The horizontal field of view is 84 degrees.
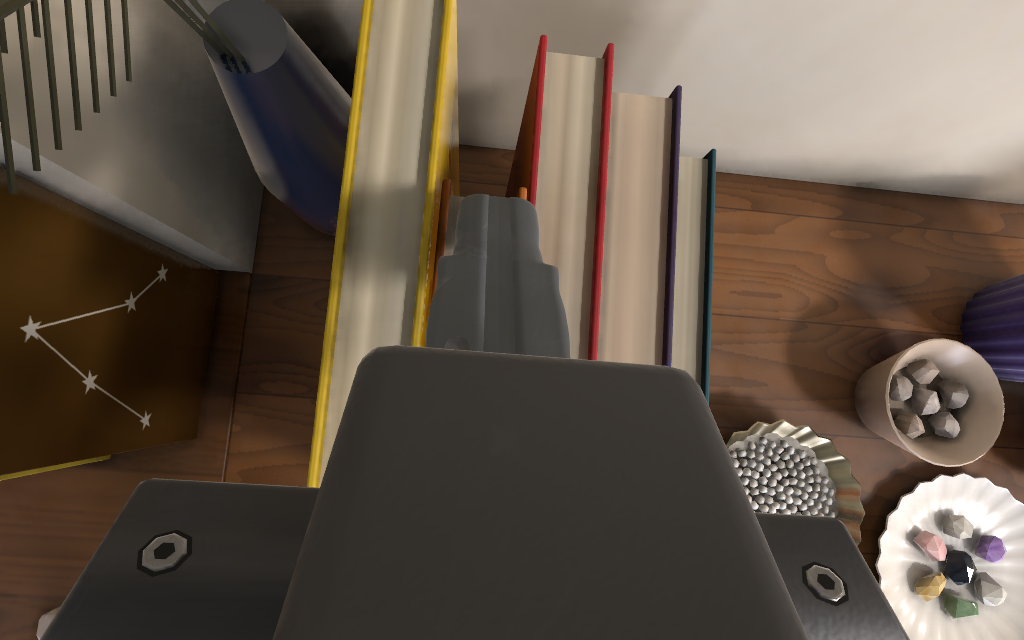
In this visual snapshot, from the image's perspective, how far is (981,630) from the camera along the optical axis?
0.442 metres

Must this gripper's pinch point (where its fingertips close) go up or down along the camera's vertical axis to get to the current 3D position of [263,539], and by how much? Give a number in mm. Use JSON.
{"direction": "down", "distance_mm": 51}

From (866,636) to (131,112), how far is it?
0.331m

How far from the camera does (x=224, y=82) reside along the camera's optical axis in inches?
10.19

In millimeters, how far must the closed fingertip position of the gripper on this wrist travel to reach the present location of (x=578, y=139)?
52

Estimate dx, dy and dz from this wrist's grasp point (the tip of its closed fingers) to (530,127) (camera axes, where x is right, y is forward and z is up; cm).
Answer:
(1.1, 3.8, 4.1)

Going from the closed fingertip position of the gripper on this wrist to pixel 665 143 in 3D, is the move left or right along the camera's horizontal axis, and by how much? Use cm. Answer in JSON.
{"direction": "right", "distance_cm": 6.5}

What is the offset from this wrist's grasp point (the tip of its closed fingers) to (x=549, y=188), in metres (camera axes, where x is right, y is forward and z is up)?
(0.017, 0.026, 0.016)

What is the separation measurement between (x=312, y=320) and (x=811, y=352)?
399 millimetres

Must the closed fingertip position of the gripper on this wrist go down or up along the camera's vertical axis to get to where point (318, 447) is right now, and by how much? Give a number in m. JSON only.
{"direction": "down", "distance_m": 0.062}

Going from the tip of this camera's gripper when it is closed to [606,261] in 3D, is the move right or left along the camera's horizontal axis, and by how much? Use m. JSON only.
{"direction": "right", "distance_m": 0.041}

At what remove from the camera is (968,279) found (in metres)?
0.485

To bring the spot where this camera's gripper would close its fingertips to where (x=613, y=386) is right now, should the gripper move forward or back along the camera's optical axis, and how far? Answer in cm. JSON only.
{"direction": "back", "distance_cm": 11.7}

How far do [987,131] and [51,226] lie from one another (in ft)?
1.795

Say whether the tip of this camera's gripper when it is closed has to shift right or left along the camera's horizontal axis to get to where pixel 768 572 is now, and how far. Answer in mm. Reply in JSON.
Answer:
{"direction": "right", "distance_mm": 21}

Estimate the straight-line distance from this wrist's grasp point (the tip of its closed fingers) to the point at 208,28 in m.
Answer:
0.157

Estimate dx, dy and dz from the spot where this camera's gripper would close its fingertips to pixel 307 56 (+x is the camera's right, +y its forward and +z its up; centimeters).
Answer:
(-9.3, 10.5, 9.7)

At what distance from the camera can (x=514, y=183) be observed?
0.271 m

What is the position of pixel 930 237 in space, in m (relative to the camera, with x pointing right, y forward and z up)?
(0.358, 0.486, 0.071)

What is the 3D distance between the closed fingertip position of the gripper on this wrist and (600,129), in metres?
0.060
